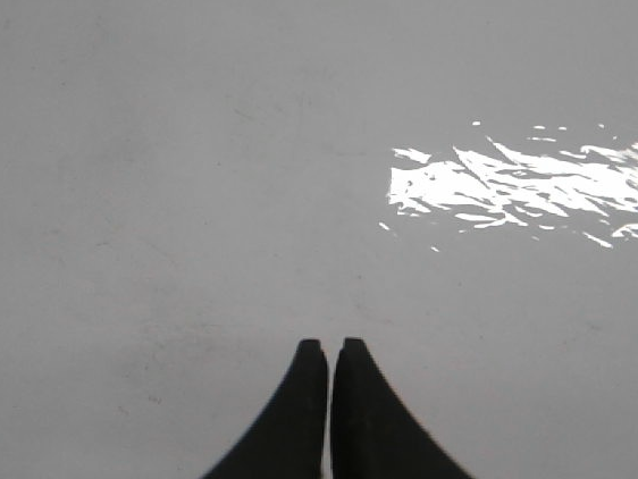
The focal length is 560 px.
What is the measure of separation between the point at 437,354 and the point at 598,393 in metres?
0.057

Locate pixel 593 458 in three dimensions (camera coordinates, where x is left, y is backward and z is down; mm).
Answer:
(-94, -194, 75)

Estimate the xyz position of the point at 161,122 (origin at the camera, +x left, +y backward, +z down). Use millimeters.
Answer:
(69, -247, -52)

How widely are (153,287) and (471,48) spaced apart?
0.171 meters

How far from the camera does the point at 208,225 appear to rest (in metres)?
0.232

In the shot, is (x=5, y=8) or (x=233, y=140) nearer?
(x=233, y=140)

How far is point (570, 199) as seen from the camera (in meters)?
0.224

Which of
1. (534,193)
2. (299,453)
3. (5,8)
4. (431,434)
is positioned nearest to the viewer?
(299,453)

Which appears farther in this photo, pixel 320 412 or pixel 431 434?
pixel 431 434

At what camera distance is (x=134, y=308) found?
22.3cm

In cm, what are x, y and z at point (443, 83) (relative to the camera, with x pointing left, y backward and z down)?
(-5.5, -24.3, -6.9)

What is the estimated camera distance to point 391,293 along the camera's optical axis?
0.218 metres

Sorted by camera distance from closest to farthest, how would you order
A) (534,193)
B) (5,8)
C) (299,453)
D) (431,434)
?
(299,453), (431,434), (534,193), (5,8)

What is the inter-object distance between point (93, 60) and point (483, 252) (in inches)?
7.61

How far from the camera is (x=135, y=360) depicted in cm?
21.7

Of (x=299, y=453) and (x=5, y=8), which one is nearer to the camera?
(x=299, y=453)

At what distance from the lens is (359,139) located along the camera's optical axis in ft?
0.782

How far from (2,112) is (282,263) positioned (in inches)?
5.73

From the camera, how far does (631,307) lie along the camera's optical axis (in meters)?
0.209

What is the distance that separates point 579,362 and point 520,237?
50mm

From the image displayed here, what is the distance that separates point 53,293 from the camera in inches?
8.95

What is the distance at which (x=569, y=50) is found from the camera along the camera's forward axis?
0.243 meters

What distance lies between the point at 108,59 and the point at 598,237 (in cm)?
22.5
